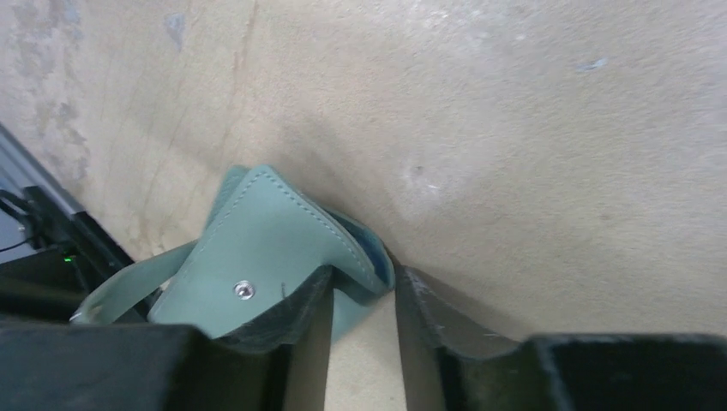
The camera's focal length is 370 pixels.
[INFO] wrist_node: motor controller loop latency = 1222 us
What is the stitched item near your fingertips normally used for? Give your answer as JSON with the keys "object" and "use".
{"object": "small pouch", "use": "holding and carrying small items"}
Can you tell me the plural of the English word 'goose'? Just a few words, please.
It's 'geese'.
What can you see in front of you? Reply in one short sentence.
I can see a small pouch with a strap and a metal snap, a worn beige surface, my dark gripper fingers and some dark equipment at the left edge.
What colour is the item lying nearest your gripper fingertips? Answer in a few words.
Pale blue-green.
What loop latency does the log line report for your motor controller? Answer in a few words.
1222 us
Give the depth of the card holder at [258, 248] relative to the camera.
About 145 mm.
